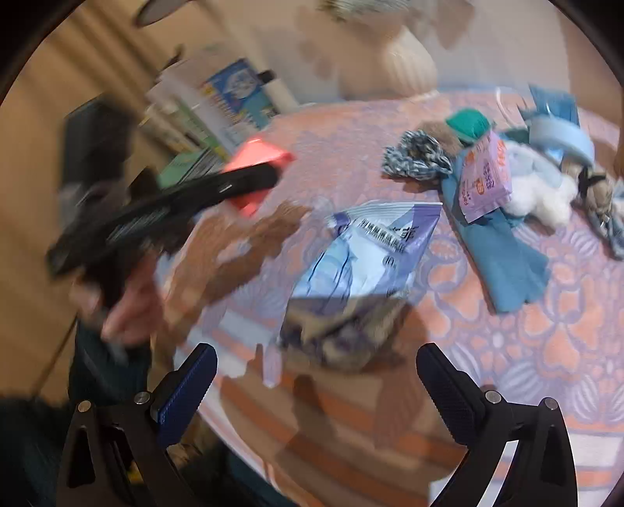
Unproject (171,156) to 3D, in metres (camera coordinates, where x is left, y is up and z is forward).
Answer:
(0.432, 0.360, 0.568)

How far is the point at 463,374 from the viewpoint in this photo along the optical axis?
0.072 metres

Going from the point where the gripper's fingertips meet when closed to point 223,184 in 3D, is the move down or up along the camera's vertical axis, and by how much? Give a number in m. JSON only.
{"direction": "up", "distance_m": 0.089}

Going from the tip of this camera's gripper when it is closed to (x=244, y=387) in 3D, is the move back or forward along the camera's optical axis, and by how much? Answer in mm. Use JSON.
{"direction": "forward", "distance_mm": 36}

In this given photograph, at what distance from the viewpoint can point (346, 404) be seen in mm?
127

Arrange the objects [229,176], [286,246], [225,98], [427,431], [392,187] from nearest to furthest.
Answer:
[427,431] → [229,176] → [392,187] → [286,246] → [225,98]

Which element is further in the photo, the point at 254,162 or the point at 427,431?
the point at 254,162

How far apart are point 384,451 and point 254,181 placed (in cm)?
17.6

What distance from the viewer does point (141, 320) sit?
0.147 metres

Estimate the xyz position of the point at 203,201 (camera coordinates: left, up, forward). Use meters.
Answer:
(0.060, 0.040, 0.115)

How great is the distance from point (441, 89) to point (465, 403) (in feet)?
1.408

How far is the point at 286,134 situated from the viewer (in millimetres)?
378

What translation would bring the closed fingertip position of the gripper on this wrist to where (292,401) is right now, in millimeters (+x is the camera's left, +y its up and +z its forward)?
(16, -46, 13)

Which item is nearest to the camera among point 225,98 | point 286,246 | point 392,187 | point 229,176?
point 229,176

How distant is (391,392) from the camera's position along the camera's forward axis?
0.119 m

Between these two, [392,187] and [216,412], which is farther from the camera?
[392,187]

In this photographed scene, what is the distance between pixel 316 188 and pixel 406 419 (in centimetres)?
23.2

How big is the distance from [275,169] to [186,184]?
5.8cm

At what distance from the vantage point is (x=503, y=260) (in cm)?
11.2

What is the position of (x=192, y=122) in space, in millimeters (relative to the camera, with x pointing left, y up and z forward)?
(269, 337, 400)

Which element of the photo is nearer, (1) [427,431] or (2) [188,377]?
(2) [188,377]

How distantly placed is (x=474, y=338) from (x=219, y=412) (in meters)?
0.191

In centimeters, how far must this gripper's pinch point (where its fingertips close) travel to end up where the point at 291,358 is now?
4.2

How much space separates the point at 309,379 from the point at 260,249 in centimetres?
14.4

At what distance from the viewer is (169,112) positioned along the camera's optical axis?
0.372 meters

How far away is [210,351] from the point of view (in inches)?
3.73

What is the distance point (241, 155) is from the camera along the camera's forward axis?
14.6 centimetres
